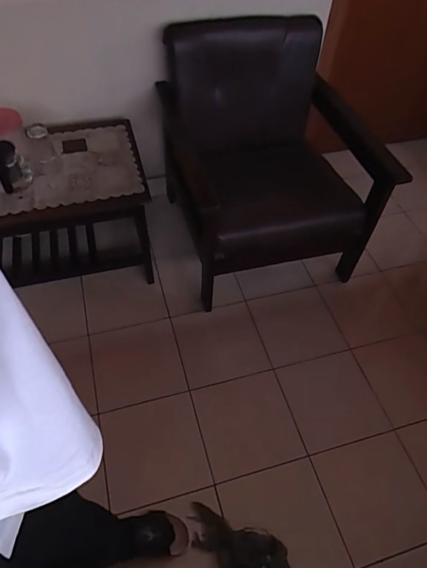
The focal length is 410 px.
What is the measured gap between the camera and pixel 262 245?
1.303 m

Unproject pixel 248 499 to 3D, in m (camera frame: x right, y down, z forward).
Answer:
(0.099, 0.606, 1.151)

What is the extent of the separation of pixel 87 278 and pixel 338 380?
96.2 cm

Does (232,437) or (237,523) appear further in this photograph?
(232,437)

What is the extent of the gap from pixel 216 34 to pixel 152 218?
2.367 feet

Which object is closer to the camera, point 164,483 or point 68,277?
point 164,483

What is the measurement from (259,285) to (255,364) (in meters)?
0.314

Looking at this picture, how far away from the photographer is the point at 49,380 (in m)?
0.269

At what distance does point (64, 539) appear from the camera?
1.007 m

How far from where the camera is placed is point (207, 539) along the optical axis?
107.8 cm

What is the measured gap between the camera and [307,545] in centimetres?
109.5

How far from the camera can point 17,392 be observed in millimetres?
266

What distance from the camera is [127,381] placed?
136.2 cm

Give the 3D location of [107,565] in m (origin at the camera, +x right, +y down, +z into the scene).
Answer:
(-0.262, 0.696, 1.013)

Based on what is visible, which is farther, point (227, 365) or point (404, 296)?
point (404, 296)

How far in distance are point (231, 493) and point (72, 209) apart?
955 mm

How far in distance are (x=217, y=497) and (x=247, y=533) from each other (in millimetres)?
120

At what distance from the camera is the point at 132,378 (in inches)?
54.03

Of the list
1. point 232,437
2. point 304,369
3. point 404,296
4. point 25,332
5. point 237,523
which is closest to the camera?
point 25,332

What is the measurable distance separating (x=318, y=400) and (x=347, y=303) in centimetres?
39.8

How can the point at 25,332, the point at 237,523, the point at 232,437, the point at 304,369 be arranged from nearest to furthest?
1. the point at 25,332
2. the point at 237,523
3. the point at 232,437
4. the point at 304,369

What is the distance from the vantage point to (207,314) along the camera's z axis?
60.45 inches

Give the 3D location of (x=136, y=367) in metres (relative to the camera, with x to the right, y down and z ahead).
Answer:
(-0.261, 0.284, 1.399)
